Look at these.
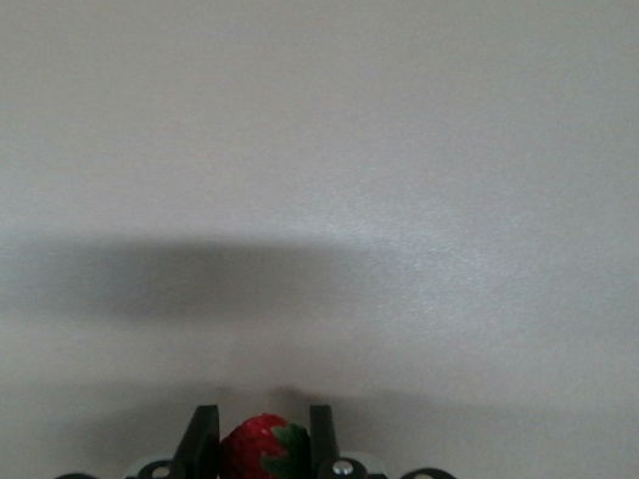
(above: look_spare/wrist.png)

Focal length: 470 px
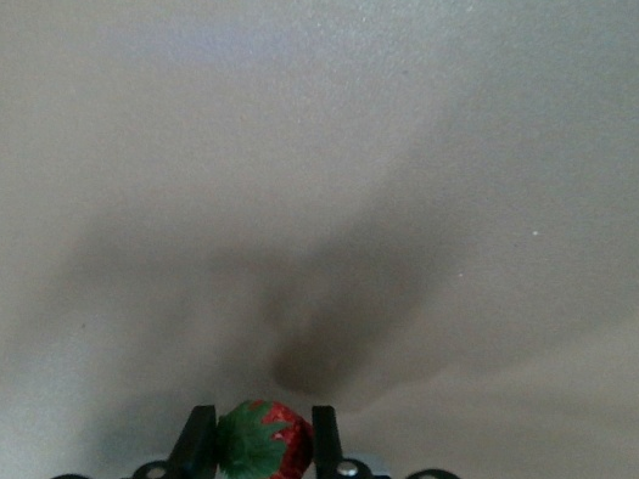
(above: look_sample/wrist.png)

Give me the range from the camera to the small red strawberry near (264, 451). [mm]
It's roughly 135 millimeters from the lens.
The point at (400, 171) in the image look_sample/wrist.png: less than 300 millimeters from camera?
yes
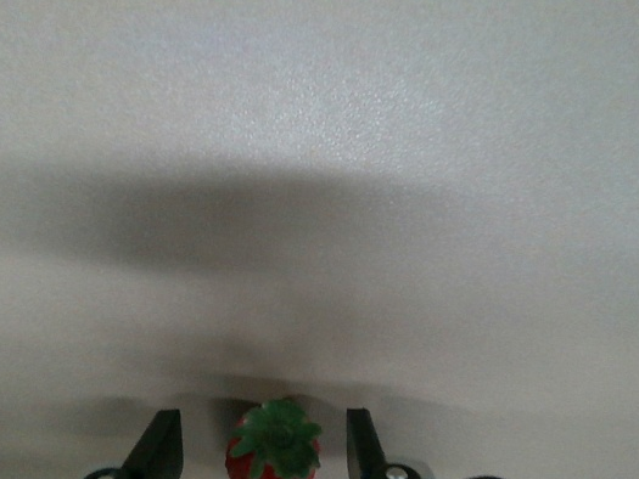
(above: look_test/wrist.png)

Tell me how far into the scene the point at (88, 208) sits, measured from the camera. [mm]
Roughly 152 millimeters from the viewpoint.
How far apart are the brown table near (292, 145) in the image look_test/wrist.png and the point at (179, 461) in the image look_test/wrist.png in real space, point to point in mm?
About 110 millimeters.
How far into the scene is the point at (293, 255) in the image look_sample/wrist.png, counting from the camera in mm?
It's 155 millimeters away.
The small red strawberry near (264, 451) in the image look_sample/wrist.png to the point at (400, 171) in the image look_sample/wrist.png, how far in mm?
It's about 94 millimeters.
